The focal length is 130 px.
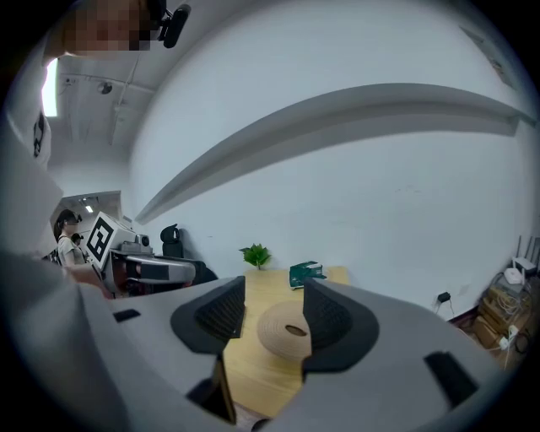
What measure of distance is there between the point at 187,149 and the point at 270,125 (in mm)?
573

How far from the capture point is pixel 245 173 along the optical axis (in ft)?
2.397

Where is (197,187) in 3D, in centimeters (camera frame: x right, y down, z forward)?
(-60.7, -23.0, 93.5)

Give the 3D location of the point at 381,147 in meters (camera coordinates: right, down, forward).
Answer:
(0.496, -0.312, 0.430)

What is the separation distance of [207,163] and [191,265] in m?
0.816

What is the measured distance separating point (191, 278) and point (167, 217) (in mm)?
1585

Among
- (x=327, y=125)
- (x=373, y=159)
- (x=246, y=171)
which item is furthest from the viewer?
(x=246, y=171)

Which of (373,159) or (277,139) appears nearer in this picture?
(373,159)

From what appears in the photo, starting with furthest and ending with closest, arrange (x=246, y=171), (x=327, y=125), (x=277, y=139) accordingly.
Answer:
(x=246, y=171) > (x=277, y=139) > (x=327, y=125)

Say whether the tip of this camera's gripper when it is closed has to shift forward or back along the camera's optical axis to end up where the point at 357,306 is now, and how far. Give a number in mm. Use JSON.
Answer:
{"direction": "back", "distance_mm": 53}

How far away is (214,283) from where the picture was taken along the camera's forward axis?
0.078m

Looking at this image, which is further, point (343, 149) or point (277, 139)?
point (277, 139)

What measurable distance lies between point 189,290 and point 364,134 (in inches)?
29.23

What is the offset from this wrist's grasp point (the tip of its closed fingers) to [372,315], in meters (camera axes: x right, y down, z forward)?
(0.057, -0.004, -0.063)

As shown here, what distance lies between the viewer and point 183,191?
1.029 m

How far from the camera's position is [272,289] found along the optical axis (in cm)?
55.8

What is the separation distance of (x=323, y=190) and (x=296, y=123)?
36.2 cm

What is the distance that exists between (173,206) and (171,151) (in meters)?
0.597

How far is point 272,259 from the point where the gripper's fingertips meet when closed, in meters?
0.674

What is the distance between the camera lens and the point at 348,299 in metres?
0.063

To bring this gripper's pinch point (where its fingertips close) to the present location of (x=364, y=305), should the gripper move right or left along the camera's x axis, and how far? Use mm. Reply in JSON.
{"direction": "right", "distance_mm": 58}

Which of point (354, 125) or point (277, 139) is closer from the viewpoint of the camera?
point (354, 125)

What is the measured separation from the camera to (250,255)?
2.433ft

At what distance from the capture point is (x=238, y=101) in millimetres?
500

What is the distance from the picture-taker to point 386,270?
0.490 meters

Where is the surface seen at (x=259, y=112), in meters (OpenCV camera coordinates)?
(-0.055, -0.453, 0.468)

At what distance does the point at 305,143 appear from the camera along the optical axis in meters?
0.570
